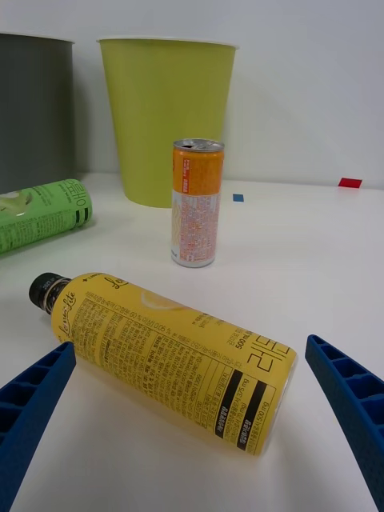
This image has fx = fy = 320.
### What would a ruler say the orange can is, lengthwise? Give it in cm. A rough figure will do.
14 centimeters

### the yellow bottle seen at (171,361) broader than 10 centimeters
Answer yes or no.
No

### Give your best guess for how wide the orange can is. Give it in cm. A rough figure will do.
5 centimeters

